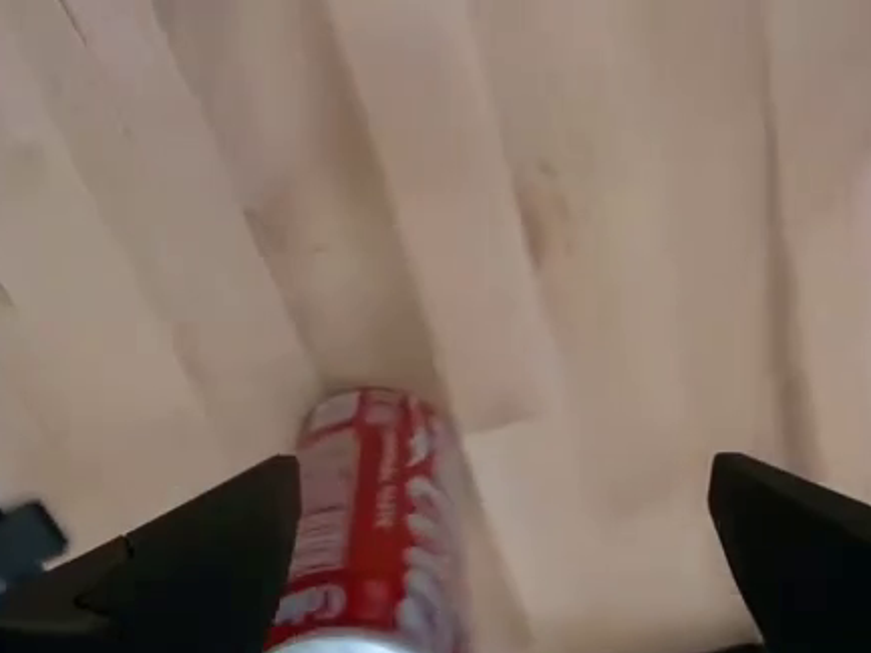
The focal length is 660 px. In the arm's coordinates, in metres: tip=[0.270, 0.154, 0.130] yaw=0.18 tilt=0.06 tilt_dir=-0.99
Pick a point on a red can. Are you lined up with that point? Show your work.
Red can: at (367, 573)
Going straight down, the gripper lands at: (474, 258)
Error right in the picture ≈ -0.031 m
Error up in the picture ≈ -0.051 m
Picture right, in the arm's axes = (cos(yaw), sin(yaw)) = (cos(0.18), sin(0.18)) = (0.984, 0.179)
Picture up, in the arm's axes = (-sin(yaw), cos(yaw)) = (-0.179, 0.984)
Move = error right × picture right + error up × picture up = -0.031 × (0.984, 0.179) + (-0.051) × (-0.179, 0.984) = (-0.021, -0.056) m
New position = tip + move = (0.270, 0.154) + (-0.021, -0.056) = (0.249, 0.098) m
Distance to move = √((-0.021)² + (-0.056)²) = 0.060 m
Lined up (within 0.02 m)? 0.060 ≥ 0.02, so no
